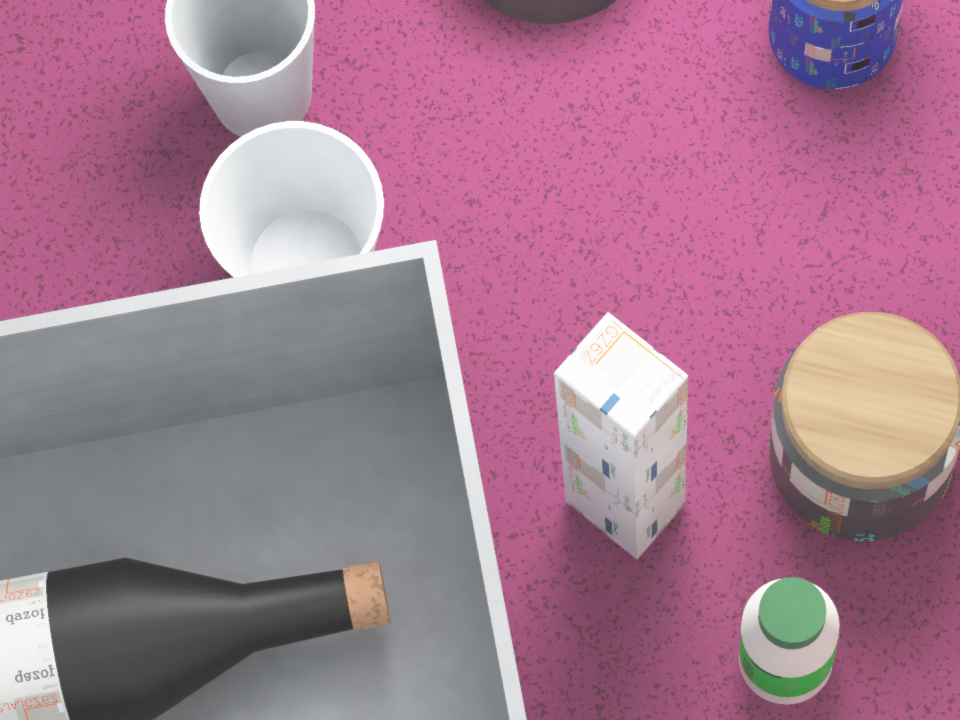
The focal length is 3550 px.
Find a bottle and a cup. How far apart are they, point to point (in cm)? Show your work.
Bottle: pixel (788, 640), depth ~ 157.5 cm
Cup: pixel (247, 52), depth ~ 177.1 cm
Gap across the image ~ 37.6 cm
Depth gap = 177.1 - 157.5 = 19.6 cm
Straight-line distance = sqrt(gap across the image**2 + depth gap**2) = sqrt(37.6**2 + 19.6**2) = 42.4 cm
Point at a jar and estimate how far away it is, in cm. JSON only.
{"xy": [866, 426], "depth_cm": 160.1}
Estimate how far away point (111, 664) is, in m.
1.604
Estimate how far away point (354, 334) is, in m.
1.636
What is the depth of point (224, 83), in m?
1.668
